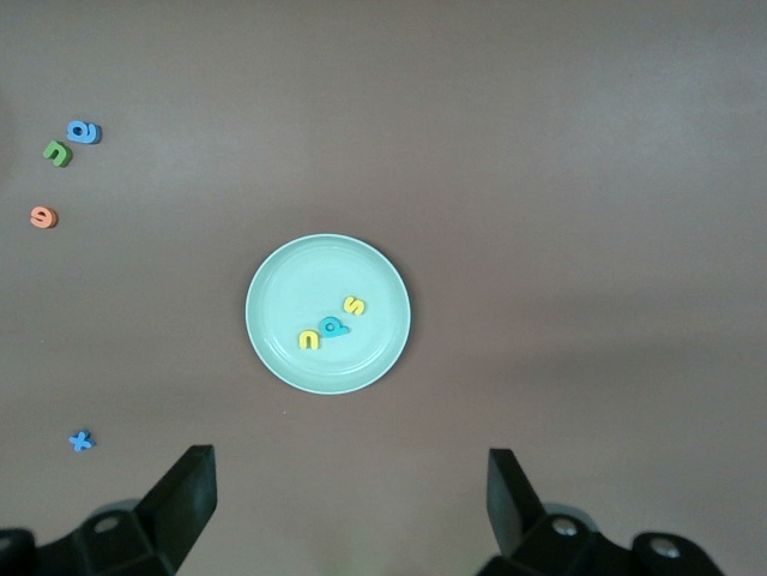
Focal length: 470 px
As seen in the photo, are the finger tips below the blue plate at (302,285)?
Yes.
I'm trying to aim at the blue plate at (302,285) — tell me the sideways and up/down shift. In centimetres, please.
Correction is 8.9 centimeters left and 1.8 centimeters up.
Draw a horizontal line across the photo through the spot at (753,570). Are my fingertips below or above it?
The fingertips appear above the spot at (753,570) in the photo.
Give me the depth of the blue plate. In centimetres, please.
Its depth is about 57.4 centimeters.
